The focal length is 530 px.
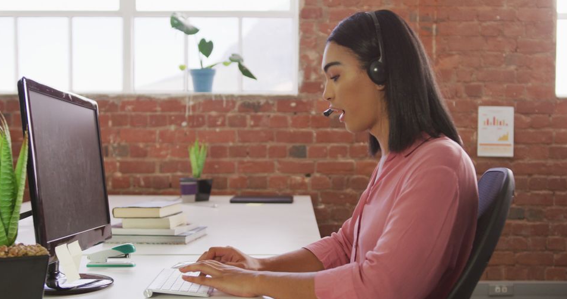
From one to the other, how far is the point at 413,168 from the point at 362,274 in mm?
261

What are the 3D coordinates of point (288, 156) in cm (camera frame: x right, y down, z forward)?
(3, 4, 330)

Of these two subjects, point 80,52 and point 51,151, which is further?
point 80,52

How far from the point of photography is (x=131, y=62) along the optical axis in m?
3.43

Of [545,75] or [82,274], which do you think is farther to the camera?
[545,75]

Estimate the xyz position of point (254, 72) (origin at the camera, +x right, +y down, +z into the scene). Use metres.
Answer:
(-0.19, -0.49, 3.43)

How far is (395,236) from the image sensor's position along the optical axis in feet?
3.39

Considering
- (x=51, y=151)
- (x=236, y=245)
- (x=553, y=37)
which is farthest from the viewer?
(x=553, y=37)

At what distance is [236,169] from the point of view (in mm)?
3301

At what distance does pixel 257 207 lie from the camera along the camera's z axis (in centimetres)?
272

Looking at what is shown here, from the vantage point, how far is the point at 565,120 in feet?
10.6

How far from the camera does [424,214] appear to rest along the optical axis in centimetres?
104

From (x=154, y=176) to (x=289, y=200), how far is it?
922 millimetres

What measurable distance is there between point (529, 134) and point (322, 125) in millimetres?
1266

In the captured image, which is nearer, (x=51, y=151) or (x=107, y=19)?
(x=51, y=151)

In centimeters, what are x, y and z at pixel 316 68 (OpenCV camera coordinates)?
(20, -50, 326)

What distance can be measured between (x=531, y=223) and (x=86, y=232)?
2.81 metres

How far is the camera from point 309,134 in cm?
329

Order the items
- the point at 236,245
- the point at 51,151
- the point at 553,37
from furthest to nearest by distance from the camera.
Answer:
the point at 553,37 → the point at 236,245 → the point at 51,151

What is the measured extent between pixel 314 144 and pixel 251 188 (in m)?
0.47

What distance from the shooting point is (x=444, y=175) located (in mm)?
1085

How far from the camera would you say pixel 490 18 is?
3.21m

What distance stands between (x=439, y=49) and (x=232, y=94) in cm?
129
